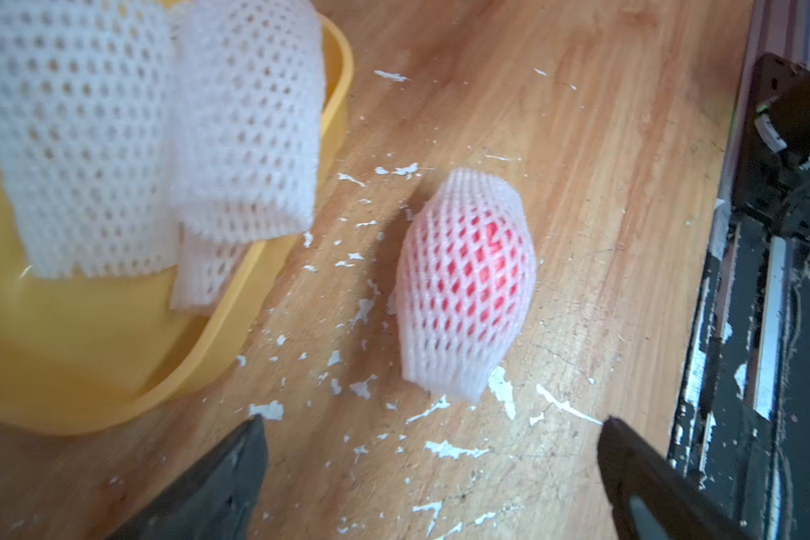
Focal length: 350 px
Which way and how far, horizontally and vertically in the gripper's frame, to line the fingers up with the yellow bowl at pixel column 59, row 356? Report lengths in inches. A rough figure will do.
8 to the left and 2 down

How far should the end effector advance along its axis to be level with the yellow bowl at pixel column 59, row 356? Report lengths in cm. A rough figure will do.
8

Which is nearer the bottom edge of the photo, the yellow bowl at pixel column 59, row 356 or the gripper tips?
the gripper tips

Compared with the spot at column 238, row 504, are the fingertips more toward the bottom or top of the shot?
top

